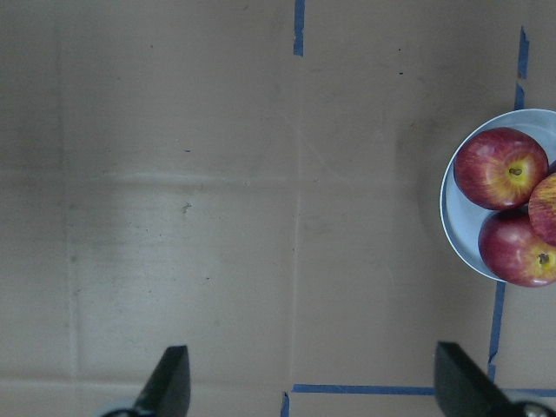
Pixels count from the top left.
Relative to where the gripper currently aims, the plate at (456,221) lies 7 in right and 1 in up.
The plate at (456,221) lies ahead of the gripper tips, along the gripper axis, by 11 in.
